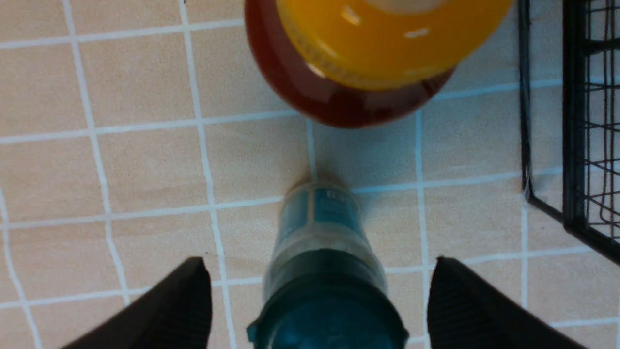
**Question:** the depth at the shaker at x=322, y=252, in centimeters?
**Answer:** 12.3

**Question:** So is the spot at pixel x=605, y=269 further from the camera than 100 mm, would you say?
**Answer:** yes

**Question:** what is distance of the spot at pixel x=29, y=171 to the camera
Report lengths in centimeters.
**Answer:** 20.2

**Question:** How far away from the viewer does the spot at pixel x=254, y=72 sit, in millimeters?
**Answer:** 194

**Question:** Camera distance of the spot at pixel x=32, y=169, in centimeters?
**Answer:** 20.2

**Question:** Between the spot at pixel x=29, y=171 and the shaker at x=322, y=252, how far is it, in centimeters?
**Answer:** 15.7

